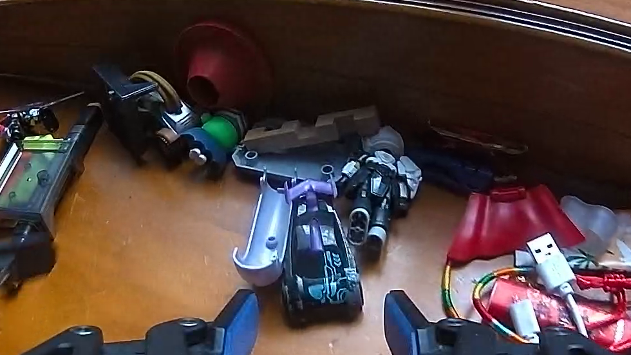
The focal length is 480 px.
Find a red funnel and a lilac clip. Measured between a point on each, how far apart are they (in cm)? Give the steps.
Red funnel: at (221, 66), depth ≈ 26.3 cm
Lilac clip: at (259, 239), depth ≈ 22.0 cm
Offset in the image plane ≈ 9.8 cm
Depth offset = 26.3 − 22.0 = 4.3 cm
Straight-line distance = √(offset in the image plane² + depth offset²) = √(9.8² + 4.3²) = 10.7 cm
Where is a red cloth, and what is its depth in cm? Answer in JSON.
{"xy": [510, 220], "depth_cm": 21.8}
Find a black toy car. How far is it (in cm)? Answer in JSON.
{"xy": [320, 265], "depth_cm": 20.2}
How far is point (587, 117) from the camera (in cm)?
20.9
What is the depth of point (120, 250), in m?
0.241
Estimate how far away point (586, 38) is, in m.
0.184
